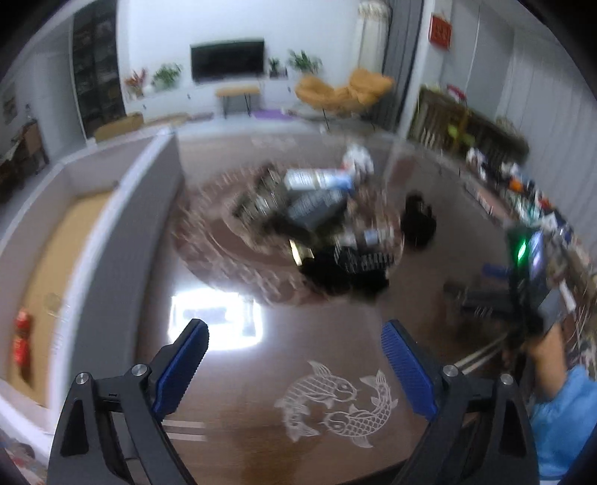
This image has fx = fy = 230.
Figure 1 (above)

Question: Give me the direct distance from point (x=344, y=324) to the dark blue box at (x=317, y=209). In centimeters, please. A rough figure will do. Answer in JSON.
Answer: {"result_cm": 15}

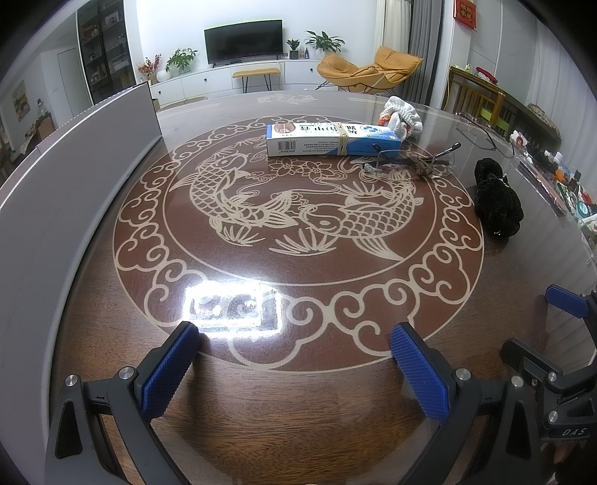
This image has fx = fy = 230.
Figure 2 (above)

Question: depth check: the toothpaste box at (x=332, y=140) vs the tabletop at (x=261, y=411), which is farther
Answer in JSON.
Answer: {"result": "toothpaste box"}

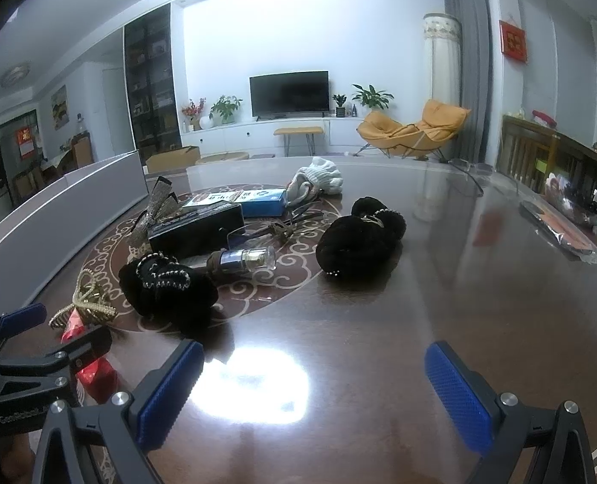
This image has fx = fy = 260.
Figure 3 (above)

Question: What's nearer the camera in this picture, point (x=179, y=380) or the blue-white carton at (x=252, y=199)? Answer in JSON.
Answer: {"result": "point (x=179, y=380)"}

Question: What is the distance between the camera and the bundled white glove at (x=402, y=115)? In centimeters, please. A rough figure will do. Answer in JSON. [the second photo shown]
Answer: {"result_cm": 22}

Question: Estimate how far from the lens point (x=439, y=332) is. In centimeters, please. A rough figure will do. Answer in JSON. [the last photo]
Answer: {"result_cm": 16}

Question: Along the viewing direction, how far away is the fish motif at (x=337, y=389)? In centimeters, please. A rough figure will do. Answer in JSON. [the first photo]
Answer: {"result_cm": 19}

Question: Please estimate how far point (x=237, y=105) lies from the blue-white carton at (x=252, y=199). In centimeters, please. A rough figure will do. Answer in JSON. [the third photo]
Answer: {"result_cm": 300}

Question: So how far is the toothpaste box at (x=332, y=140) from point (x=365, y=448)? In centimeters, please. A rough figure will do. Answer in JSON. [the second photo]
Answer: {"result_cm": 24}

